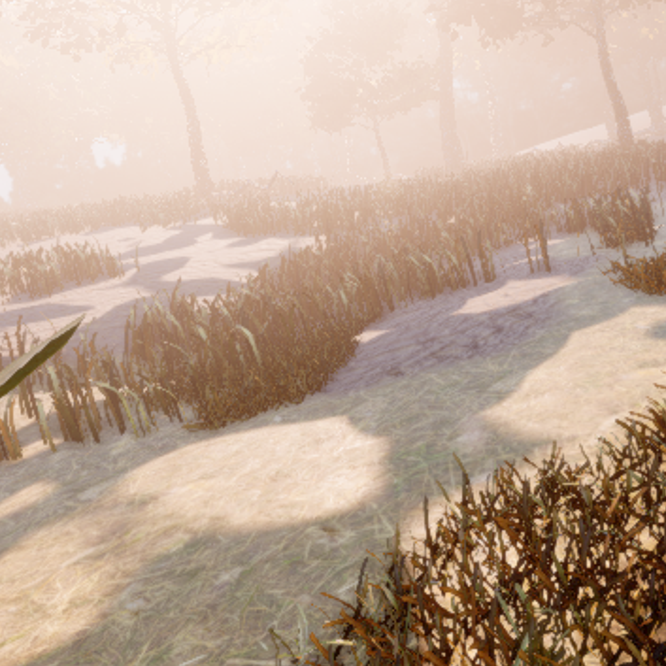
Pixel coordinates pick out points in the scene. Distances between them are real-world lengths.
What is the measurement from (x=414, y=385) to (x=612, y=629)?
16.2 ft

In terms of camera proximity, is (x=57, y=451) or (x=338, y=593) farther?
(x=57, y=451)

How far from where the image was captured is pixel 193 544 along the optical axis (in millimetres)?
5617

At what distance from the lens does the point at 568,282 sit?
11.2 meters

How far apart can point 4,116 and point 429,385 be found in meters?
66.4

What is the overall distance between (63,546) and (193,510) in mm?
1286

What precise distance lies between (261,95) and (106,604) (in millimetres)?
68882

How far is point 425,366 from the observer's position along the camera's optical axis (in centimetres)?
861

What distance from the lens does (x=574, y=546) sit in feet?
12.5

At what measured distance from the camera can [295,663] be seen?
134 inches

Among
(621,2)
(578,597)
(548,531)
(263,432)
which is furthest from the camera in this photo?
(621,2)

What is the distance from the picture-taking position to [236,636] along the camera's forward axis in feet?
13.6

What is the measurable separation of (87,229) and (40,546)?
104ft

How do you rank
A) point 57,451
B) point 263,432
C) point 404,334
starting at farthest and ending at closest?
point 404,334, point 57,451, point 263,432

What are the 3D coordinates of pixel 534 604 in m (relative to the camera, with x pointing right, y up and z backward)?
(1.18, -1.55, -3.46)

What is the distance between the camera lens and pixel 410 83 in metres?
41.5

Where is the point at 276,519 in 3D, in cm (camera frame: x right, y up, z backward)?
(-44, -160, -554)

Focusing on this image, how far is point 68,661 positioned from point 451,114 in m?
46.0

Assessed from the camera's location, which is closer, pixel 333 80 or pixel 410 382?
pixel 410 382

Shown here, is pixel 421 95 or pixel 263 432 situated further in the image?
pixel 421 95

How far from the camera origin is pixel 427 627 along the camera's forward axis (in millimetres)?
3251

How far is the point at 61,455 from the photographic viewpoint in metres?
9.82

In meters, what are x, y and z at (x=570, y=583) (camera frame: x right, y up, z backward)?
(1.32, -1.37, -3.27)
